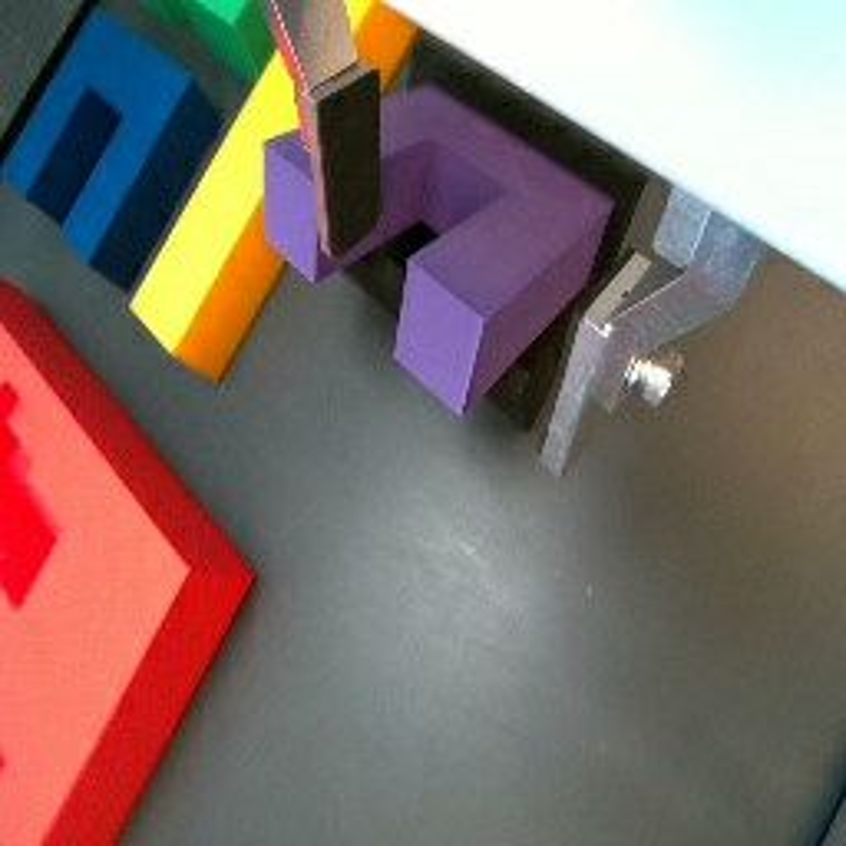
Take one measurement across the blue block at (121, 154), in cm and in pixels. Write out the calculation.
Actual size ~ 10.7 cm
Endpoints: (37, 105), (183, 190)
Size in the image = sqrt((183 - 37)**2 + (190 - 105)**2) = 169 px
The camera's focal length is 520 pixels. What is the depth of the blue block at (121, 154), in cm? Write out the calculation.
Depth = focal length * actual size / size in the image = 520 * 10.7 / 169 = 32.9 cm
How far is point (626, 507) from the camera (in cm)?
22.1
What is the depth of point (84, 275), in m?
0.330
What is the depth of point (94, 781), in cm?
21.7
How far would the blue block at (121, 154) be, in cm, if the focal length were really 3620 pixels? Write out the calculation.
Depth = focal length * actual size / size in the image = 3620 * 10.7 / 169 = 229.2 cm
